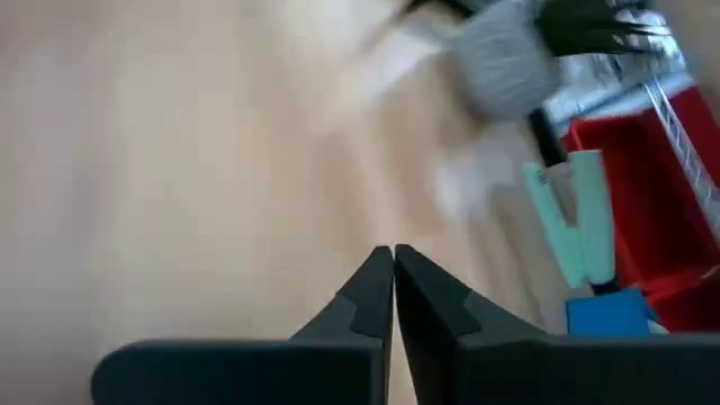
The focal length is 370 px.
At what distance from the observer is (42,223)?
9.4cm

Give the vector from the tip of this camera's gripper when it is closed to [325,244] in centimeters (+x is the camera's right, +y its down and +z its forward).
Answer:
(-2.5, -0.1, 4.7)

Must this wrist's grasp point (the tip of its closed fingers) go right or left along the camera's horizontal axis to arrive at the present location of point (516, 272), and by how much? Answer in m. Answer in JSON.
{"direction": "right", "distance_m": 0.105}

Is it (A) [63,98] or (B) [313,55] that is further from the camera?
(B) [313,55]

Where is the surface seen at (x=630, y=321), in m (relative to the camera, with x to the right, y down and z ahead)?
(0.197, 0.086, 0.263)

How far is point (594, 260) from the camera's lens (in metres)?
0.310

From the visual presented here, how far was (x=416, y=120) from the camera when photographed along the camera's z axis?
0.810 feet

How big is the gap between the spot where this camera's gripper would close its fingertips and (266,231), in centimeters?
5.5

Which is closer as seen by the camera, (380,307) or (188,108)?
(380,307)

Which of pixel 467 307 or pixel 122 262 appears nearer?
pixel 467 307

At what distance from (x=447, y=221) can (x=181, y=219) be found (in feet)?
0.515

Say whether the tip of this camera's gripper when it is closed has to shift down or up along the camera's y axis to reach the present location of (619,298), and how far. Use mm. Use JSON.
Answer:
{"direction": "down", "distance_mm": 56}

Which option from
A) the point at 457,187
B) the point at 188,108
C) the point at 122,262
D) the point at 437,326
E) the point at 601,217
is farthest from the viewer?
the point at 601,217

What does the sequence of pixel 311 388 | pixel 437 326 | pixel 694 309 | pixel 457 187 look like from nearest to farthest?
pixel 311 388
pixel 437 326
pixel 457 187
pixel 694 309

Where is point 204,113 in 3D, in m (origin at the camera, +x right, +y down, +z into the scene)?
(-0.059, -0.034, 0.138)

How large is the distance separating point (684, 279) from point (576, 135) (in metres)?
0.547

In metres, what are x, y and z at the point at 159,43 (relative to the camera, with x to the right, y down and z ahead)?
(-0.075, -0.059, 0.135)

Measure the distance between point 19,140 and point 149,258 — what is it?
45mm

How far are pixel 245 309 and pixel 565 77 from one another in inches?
11.35

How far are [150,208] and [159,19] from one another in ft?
0.253

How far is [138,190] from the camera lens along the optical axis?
4.46 inches

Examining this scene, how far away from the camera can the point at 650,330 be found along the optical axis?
256 millimetres

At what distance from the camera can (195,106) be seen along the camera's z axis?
0.449 feet

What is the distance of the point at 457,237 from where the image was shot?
0.229m

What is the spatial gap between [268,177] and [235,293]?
0.048m

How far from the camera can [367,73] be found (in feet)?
0.741

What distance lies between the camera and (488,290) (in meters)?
0.232
